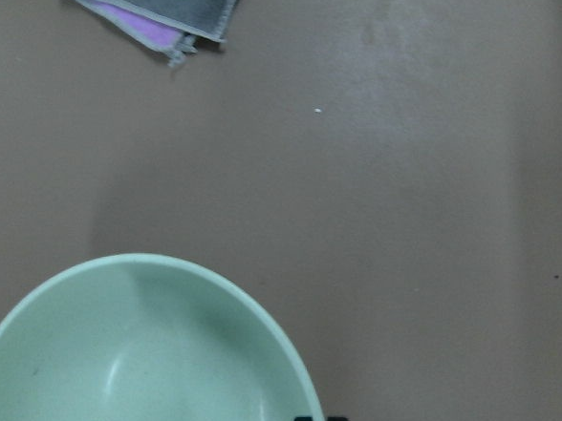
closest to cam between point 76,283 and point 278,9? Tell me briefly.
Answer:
Point 76,283 is in front.
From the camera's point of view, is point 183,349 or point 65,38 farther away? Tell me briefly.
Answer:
I'd go with point 65,38.
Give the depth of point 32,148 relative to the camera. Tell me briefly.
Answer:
That's 31.2 centimeters.
